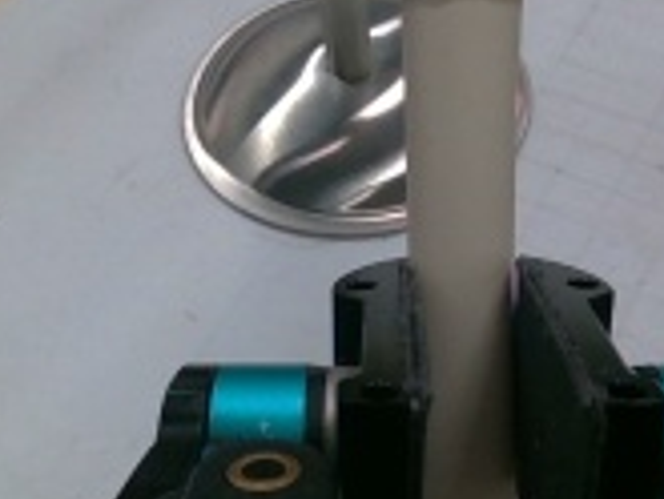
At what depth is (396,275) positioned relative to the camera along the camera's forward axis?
3.75 inches

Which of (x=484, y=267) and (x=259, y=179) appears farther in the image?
(x=259, y=179)

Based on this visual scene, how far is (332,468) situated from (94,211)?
0.307 metres

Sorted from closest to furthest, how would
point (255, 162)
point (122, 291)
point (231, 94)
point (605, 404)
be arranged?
point (605, 404) → point (122, 291) → point (255, 162) → point (231, 94)

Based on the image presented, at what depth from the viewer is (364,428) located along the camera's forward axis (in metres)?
0.075

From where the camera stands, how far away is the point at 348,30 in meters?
0.347

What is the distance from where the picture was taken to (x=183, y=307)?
12.95 inches

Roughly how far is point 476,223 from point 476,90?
14 mm

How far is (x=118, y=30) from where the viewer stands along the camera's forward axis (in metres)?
0.424

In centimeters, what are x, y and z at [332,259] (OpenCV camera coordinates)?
(0.1, 0.4, 33.4)

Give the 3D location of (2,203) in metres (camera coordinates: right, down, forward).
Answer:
(-0.135, -0.019, 0.368)

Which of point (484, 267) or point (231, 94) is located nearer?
point (484, 267)

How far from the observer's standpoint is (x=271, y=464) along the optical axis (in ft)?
0.236

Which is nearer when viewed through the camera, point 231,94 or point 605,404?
point 605,404

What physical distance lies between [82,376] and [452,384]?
243 millimetres

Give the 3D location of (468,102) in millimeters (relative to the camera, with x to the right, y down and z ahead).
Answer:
(15, -16, 94)

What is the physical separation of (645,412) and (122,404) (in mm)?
258

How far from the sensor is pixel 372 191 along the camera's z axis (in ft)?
1.133

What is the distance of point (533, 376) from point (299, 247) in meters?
0.250

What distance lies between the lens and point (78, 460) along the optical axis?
0.297 metres

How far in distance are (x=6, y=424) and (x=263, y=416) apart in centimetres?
25.5

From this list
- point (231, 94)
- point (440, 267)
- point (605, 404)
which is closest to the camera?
point (605, 404)

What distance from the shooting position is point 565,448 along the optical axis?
8.1 cm
